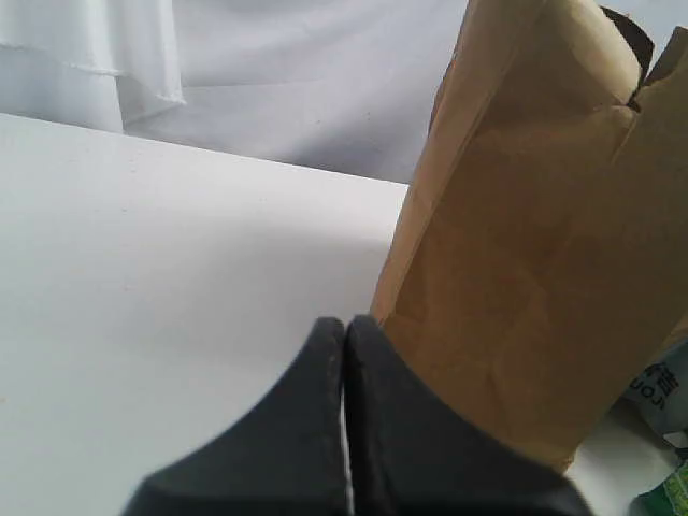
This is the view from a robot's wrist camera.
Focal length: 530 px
From the camera, how far is the spot at pixel (393,178)?
34.1 inches
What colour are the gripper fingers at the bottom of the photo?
Black
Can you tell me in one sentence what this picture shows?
A dark gripper reaches over a white surface with a brown paper bag standing on the right and some packaging partly visible beside it.
Tell me how far into the scene the paper bag located at (539,238) sits, measured from the camera.
9.6 inches
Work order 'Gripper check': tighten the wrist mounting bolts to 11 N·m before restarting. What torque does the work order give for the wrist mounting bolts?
11 N·m
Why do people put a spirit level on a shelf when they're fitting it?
It shows whether the shelf is perfectly horizontal.
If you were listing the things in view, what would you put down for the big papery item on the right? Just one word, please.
Bag
The spot at pixel (138,398) from the paper bag located at (539,238), distance?
10.1 inches
